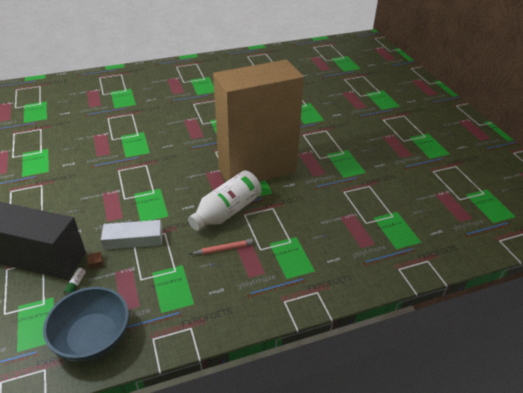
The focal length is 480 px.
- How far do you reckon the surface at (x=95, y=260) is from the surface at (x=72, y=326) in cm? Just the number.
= 12.4
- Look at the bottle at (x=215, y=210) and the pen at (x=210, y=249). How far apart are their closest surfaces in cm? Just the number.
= 3.7
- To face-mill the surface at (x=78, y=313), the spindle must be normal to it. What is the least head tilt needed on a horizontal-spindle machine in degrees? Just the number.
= 48
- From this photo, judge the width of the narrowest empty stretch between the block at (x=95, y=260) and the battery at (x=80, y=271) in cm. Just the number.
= 0.9
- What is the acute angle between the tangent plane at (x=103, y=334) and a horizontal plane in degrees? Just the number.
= 0
